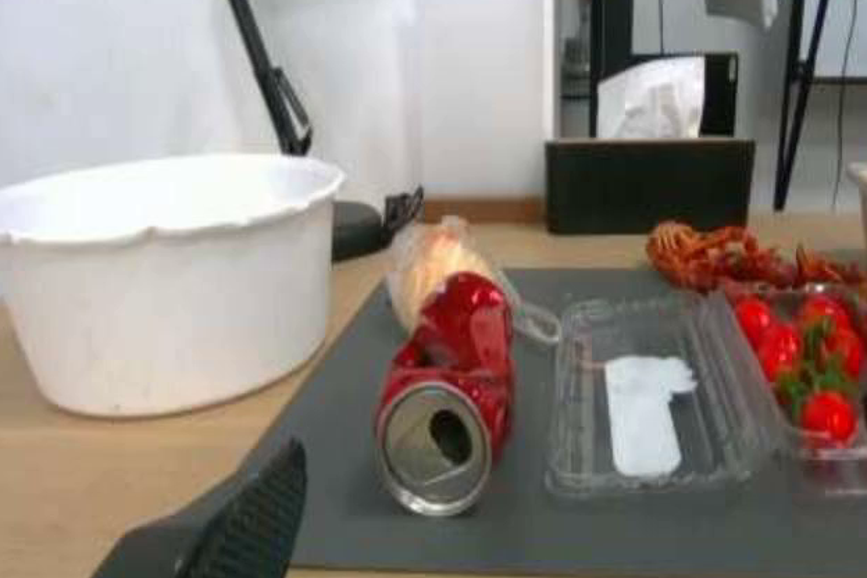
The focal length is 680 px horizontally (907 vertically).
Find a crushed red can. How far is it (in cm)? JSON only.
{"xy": [443, 414], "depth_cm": 31.5}
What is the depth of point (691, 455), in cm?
35.4
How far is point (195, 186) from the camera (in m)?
0.570
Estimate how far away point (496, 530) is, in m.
0.313
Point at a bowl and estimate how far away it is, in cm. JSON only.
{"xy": [166, 282], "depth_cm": 38.6}
